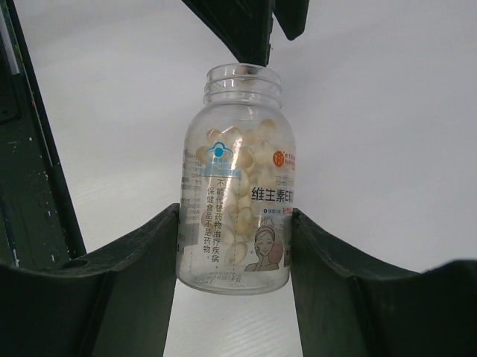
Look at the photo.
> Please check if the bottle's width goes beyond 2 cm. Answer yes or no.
yes
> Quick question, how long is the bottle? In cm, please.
8.9 cm
